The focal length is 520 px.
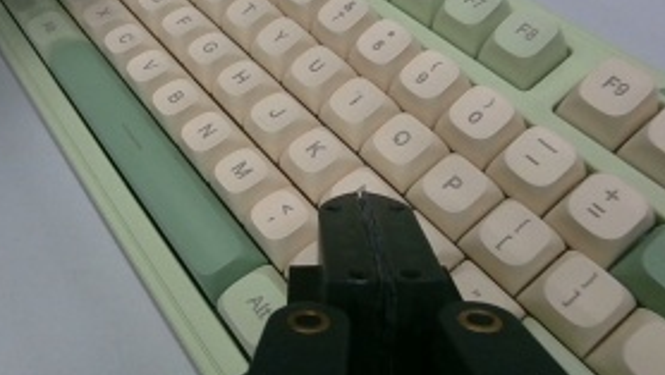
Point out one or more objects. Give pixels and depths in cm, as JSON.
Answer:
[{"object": "keyboard", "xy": [309, 96], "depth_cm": 15.6}]

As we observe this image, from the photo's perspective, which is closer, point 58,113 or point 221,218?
point 221,218

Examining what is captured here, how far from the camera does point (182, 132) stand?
153 mm

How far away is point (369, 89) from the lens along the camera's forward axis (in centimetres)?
15.0

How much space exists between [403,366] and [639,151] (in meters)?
0.090

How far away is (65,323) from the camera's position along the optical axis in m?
0.157

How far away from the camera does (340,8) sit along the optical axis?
0.543 ft

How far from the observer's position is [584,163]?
0.132m

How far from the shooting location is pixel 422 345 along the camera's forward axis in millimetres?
73

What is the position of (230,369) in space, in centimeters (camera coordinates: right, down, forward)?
(-2.4, 4.3, 12.1)

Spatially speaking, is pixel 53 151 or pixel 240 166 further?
pixel 53 151

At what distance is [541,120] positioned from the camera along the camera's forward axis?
140 mm

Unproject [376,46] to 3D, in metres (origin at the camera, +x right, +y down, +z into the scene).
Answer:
(0.013, -0.042, 0.155)

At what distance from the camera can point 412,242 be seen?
0.272ft

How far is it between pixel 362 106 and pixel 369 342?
3.42 inches

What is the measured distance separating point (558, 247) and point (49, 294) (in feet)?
0.495

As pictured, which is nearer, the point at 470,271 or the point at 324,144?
the point at 470,271
